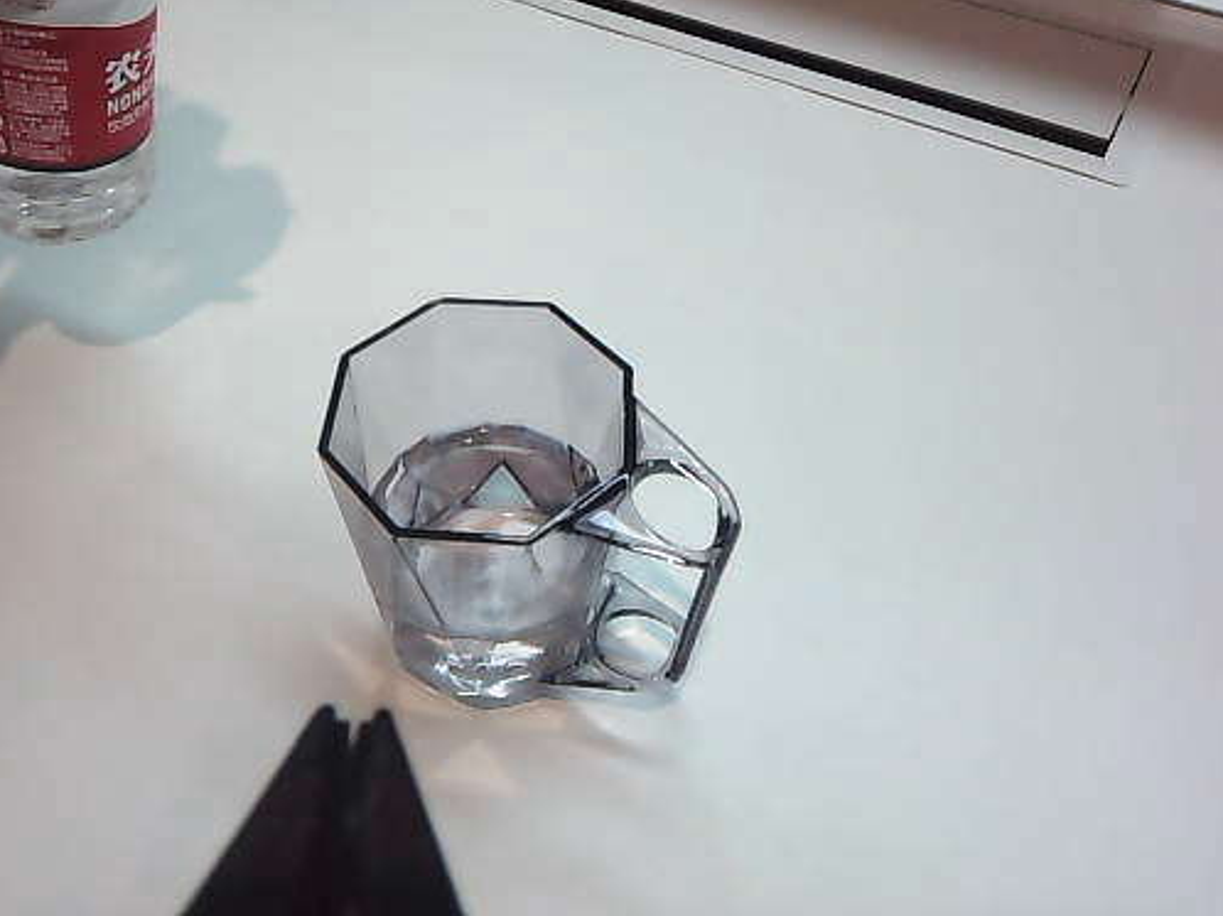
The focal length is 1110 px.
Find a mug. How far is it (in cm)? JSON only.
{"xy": [489, 448], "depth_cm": 33.3}
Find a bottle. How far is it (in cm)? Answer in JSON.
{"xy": [38, 50], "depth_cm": 31.1}
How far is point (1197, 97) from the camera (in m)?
0.518
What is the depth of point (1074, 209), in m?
0.469
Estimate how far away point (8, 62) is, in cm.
31.3
